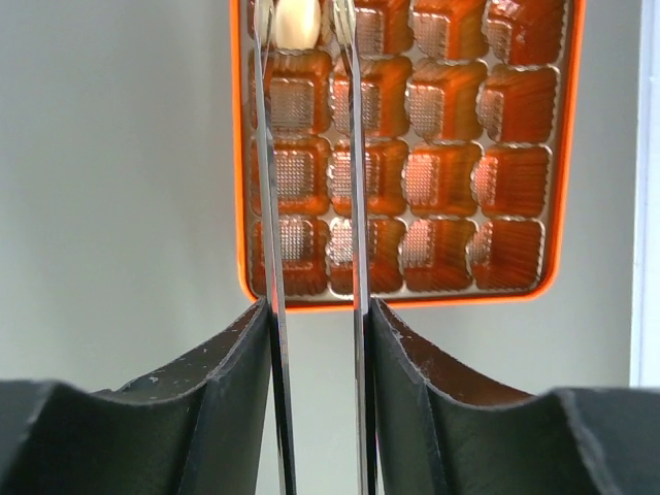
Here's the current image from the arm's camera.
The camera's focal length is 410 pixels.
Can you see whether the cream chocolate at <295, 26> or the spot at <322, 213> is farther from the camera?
The spot at <322, 213>.

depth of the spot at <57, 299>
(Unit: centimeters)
Around 24.5 centimeters.

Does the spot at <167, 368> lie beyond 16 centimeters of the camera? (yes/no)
No.

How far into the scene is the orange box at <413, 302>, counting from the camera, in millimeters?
Around 226 millimeters.

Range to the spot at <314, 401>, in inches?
Around 11.3 inches.

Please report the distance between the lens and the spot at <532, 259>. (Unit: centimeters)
Around 24.4 centimeters.

